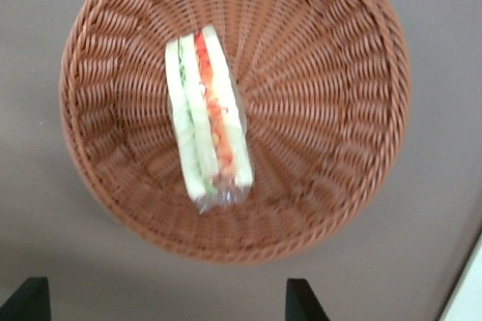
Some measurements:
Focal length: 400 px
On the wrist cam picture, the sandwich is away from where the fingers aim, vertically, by 2.2 inches up.
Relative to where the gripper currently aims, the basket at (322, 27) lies 4.8 inches right and 5.2 inches up.
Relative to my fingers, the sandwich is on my right.
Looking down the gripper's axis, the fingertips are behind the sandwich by 5.7 inches.
